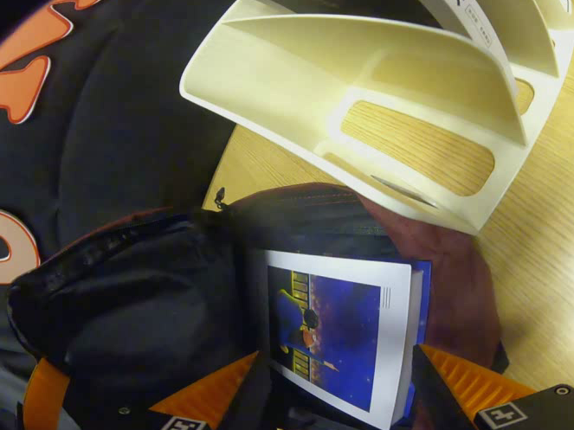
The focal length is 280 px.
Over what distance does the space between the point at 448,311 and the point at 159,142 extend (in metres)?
0.48

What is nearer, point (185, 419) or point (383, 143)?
point (185, 419)

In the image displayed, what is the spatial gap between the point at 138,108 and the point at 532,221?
1.666 ft

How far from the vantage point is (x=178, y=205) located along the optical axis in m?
0.54

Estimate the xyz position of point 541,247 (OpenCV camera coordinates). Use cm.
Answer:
(16.8, 1.9, 12.5)

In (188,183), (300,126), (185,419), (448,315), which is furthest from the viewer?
(188,183)

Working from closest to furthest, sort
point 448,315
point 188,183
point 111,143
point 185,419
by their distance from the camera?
point 185,419, point 448,315, point 111,143, point 188,183

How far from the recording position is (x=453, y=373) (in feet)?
0.27

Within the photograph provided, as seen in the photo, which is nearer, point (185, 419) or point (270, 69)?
point (185, 419)

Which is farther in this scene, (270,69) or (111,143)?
(111,143)

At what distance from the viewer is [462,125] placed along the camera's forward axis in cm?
18.1

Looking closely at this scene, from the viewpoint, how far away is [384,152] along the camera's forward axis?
24.0 cm

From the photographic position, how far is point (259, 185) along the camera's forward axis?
0.43m

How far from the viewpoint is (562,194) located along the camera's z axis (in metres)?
0.12

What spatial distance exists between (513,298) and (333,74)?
0.970 ft

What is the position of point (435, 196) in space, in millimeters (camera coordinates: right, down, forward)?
(115, -18, 194)

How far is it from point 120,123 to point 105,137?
3.6 cm

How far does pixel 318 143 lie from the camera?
0.961 ft

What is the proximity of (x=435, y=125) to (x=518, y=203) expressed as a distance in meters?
0.10

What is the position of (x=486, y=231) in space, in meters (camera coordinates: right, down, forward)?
(0.141, 0.010, 0.160)

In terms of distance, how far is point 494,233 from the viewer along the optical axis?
0.508 ft

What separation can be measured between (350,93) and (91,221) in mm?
483

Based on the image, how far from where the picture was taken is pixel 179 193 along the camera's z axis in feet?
1.71
